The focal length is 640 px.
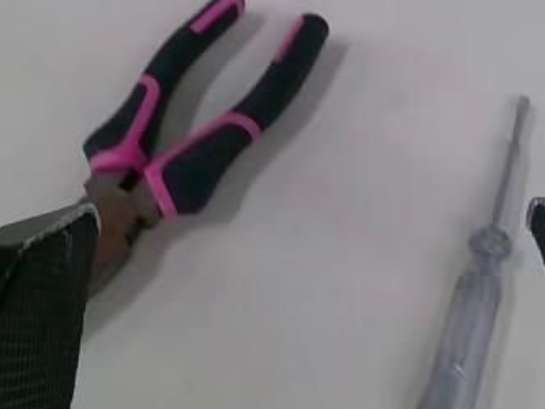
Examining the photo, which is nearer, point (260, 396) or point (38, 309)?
point (38, 309)

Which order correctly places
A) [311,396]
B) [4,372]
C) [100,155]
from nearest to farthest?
[4,372], [311,396], [100,155]

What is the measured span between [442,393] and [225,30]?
6.30 inches

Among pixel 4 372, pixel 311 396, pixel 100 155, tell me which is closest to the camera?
pixel 4 372

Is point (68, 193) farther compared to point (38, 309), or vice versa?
point (68, 193)

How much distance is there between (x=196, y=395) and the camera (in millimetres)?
182

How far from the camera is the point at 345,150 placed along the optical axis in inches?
8.86

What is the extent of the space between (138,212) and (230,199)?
32mm

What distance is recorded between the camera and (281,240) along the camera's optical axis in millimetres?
208

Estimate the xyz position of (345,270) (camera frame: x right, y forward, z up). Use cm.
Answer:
(2.2, 20.1, -2.0)

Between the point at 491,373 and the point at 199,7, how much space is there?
0.182 meters

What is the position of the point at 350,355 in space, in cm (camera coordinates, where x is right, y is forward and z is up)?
(2.2, 18.7, -4.3)

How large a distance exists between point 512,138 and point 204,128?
0.106 meters

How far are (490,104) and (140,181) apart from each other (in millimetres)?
127

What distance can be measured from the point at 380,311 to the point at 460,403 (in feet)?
0.115

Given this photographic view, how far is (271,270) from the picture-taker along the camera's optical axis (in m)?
0.202

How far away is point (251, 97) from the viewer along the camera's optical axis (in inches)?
8.88

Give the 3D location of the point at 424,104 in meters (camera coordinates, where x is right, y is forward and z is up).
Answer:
(0.055, 0.234, 0.037)

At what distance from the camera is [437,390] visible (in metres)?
0.174

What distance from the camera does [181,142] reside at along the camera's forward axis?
0.755 ft

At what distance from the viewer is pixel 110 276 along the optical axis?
0.667 feet

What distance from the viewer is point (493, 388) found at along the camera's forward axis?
0.177 meters

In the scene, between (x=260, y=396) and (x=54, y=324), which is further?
(x=260, y=396)
